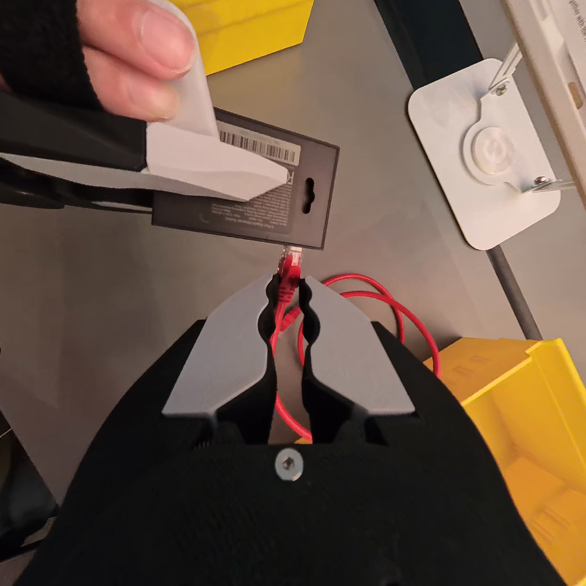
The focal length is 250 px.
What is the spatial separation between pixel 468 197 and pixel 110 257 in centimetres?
44.0

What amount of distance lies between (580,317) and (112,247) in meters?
0.622

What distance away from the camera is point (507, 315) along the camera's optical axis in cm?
33.7

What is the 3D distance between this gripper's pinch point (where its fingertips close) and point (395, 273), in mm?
214

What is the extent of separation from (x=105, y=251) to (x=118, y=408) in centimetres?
26.1

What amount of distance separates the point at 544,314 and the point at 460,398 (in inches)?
9.89

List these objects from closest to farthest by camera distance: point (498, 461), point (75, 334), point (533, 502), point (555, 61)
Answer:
point (555, 61)
point (75, 334)
point (533, 502)
point (498, 461)

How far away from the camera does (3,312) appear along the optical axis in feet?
0.810

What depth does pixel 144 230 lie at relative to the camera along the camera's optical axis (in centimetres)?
26.8

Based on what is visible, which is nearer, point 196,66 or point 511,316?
point 196,66

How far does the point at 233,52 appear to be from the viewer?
26.0cm

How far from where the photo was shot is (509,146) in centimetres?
32.5

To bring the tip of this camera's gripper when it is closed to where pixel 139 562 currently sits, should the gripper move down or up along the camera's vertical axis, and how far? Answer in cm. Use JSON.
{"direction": "down", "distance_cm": 4.9}

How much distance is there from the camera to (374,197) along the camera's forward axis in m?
0.309

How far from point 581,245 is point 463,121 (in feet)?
0.829

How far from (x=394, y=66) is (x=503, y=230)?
257 millimetres

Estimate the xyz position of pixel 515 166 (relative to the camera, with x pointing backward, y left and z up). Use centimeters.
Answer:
(-33.2, -30.1, 17.1)

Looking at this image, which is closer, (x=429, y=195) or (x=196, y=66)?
(x=196, y=66)

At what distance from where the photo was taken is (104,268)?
26.2cm

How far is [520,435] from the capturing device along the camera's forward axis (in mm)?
316

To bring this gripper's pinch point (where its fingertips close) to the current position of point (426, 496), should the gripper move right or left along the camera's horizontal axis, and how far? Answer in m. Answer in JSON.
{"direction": "right", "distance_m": 0.026}

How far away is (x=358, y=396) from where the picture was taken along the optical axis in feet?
0.222

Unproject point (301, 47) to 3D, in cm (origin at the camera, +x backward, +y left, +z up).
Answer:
(-29.5, -1.0, 29.5)

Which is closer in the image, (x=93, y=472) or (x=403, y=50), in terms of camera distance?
(x=93, y=472)

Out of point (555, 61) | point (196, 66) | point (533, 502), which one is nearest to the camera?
point (196, 66)

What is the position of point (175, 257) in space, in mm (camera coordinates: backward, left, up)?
(-273, 131, 39)

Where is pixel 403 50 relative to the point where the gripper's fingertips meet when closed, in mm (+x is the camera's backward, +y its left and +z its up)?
(-170, -143, 303)
